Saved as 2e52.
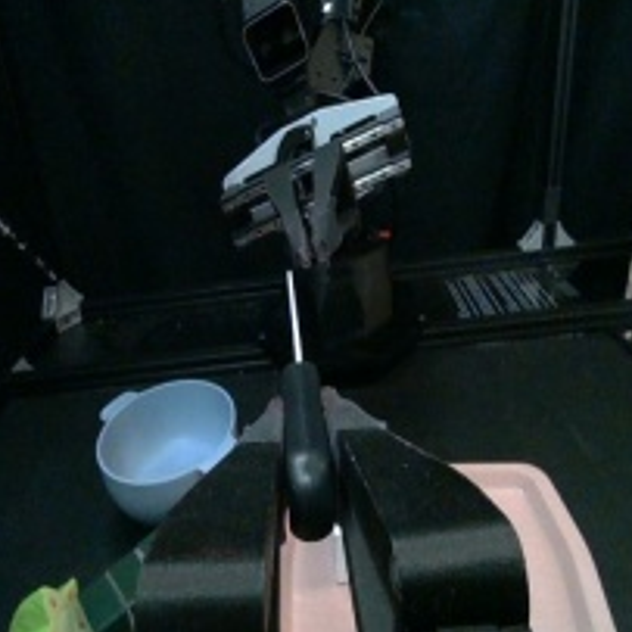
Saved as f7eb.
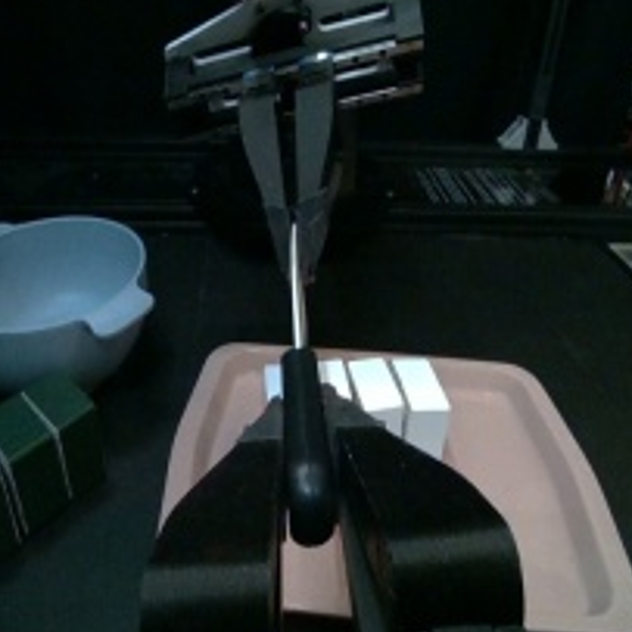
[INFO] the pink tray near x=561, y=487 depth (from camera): 0.258 m.
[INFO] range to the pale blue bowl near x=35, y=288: 0.331 m.
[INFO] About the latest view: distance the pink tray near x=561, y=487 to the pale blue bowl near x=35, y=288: 0.343 m.
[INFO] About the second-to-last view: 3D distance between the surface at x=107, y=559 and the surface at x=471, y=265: 0.570 m.
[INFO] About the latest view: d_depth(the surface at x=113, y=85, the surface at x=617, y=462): 0.327 m.
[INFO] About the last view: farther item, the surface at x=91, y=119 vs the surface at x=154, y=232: The surface at x=91, y=119.
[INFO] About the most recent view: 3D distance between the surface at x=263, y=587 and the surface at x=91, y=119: 0.661 m.
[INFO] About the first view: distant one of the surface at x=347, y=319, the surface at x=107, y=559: The surface at x=347, y=319.
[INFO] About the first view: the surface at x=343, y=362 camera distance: 0.529 m.
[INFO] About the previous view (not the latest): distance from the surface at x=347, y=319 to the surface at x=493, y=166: 0.337 m.
